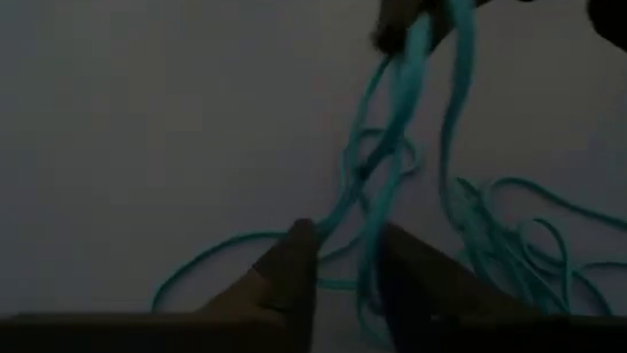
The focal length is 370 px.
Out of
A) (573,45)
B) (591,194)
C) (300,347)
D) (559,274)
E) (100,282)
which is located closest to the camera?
(300,347)

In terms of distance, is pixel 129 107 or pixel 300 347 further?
pixel 129 107

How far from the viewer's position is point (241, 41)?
0.830 ft

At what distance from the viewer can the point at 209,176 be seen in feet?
0.574

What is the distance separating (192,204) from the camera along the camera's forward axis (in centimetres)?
16.4

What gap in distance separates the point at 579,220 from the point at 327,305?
0.134m

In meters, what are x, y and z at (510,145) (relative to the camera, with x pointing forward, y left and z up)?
(0.212, -0.113, 0.018)

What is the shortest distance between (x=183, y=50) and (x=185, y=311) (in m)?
0.172

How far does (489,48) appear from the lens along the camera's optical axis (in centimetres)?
28.3

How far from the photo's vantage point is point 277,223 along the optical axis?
0.532 ft

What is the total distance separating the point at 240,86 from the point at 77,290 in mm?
135

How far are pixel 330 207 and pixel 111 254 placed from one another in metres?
0.092

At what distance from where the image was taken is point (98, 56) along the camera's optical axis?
227mm

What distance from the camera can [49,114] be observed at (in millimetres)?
191

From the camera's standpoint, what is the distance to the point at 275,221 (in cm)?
16.3

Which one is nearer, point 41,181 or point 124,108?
point 41,181

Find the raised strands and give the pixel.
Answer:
(341, 200)

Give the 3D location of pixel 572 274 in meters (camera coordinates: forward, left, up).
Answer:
(0.161, -0.113, -0.043)
